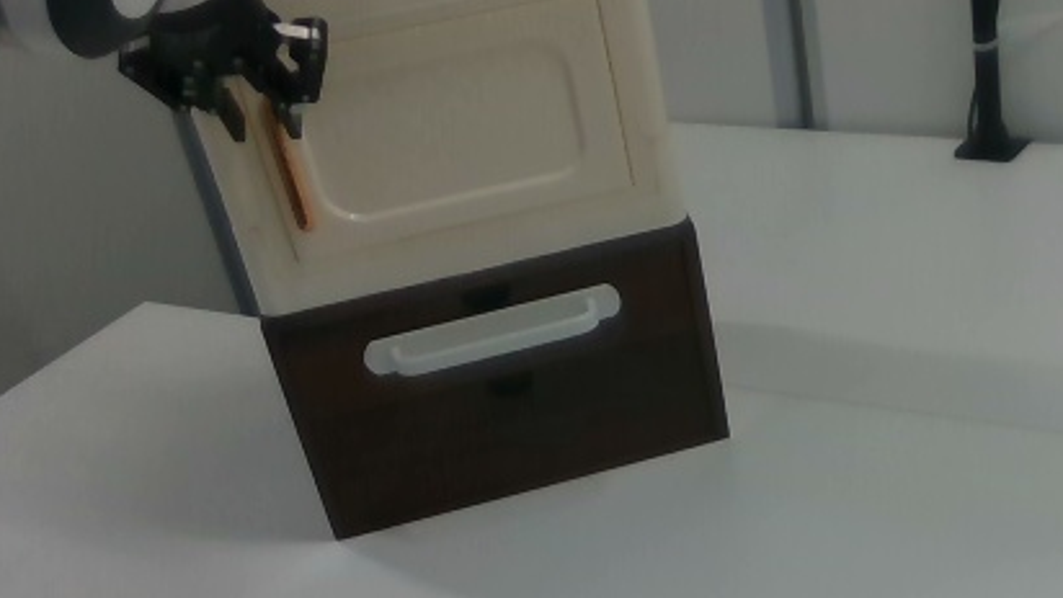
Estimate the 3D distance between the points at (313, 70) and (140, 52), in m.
0.110
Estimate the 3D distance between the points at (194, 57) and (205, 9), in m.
0.044
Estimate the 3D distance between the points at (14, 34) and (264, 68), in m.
0.242
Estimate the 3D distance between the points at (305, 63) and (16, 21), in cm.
25.3
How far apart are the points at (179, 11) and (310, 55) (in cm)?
9.7
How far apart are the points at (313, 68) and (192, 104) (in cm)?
9.8
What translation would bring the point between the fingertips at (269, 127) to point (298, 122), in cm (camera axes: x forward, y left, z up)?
-1.5, -2.5, 0.0
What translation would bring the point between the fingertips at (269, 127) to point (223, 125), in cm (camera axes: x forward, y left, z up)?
-1.9, 2.7, -0.2
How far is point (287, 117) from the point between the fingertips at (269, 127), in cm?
3.5
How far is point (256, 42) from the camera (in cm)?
101.8
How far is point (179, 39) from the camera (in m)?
0.971
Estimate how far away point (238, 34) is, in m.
0.986
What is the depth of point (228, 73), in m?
1.045
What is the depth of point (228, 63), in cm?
103.4
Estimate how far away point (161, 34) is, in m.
0.970
